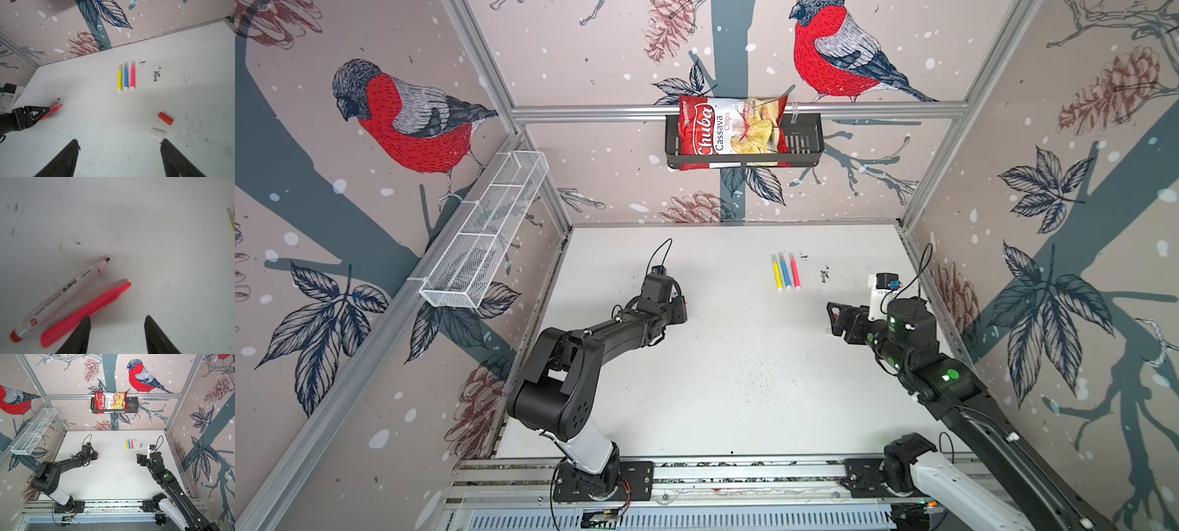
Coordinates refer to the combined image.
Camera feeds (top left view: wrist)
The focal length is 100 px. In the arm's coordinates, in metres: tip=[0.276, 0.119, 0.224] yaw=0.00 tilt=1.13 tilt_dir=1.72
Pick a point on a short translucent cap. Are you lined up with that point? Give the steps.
Short translucent cap: at (157, 132)
Going straight down, the gripper lands at: (144, 157)
Offset right in the image ≈ 0.046 m
Offset up in the image ≈ 0.052 m
Image right, in the arm's axes = (cos(yaw), sin(yaw)) = (cos(0.00), sin(0.00)) = (1.000, 0.000)
Image up, in the arm's axes = (-sin(yaw), cos(yaw)) = (0.000, 1.000)
Move = offset right × image right + offset up × image up = 0.046 × (1.000, 0.000) + 0.052 × (0.000, 1.000) = (0.046, 0.052) m
Goal = tip + move = (0.276, 0.119) + (0.046, 0.052) = (0.322, 0.171) m
Distance to move = √(0.046² + 0.052²) = 0.069 m
Lined up (within 0.02 m)? 0.069 ≥ 0.02, so no
